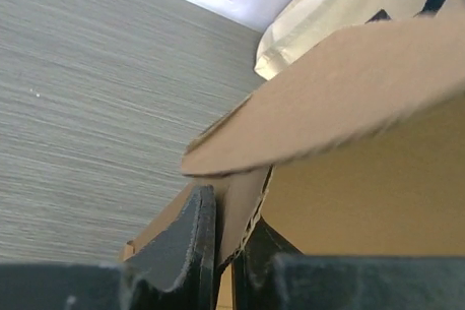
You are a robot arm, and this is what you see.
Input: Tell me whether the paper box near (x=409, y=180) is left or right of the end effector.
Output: Pretty sure it's right.
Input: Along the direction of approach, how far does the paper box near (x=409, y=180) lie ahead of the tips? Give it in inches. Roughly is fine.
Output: Looks like 1 in.
